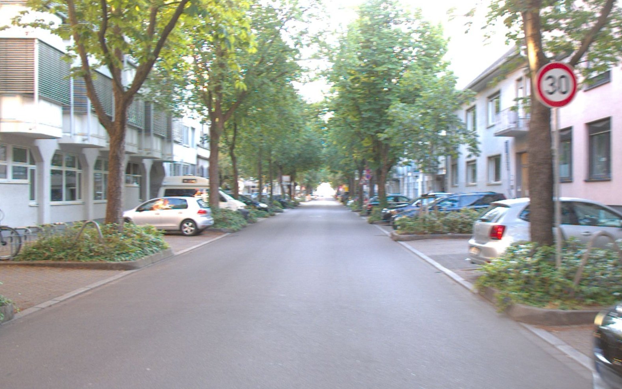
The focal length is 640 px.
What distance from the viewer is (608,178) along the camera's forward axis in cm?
2014

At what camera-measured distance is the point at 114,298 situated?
1016 cm

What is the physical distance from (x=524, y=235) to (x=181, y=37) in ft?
39.1

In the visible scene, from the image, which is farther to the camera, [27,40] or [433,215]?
[433,215]

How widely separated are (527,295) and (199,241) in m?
15.9

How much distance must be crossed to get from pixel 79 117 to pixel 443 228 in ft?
49.6

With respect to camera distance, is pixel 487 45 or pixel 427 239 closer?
pixel 487 45

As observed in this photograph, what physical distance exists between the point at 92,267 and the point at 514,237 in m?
8.66

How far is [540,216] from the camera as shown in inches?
360

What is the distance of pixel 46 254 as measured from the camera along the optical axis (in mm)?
14231

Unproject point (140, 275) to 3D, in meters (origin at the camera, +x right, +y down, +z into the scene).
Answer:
(-3.42, 1.56, 13.00)

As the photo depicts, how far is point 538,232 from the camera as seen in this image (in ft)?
30.1

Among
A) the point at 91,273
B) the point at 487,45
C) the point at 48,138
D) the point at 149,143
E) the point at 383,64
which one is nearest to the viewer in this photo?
the point at 487,45

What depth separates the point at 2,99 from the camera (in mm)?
21343

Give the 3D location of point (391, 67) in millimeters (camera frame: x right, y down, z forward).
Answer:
(3952, -5905, 31125)

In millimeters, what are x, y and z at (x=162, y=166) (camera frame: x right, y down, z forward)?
(-9802, -1791, 42594)

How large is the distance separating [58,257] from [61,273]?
1140 millimetres

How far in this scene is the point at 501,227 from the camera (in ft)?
36.6

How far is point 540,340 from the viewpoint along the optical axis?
6979 millimetres

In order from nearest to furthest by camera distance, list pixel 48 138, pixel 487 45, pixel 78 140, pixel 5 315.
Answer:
pixel 5 315 < pixel 487 45 < pixel 48 138 < pixel 78 140

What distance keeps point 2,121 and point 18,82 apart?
132cm

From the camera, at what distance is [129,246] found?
14498mm
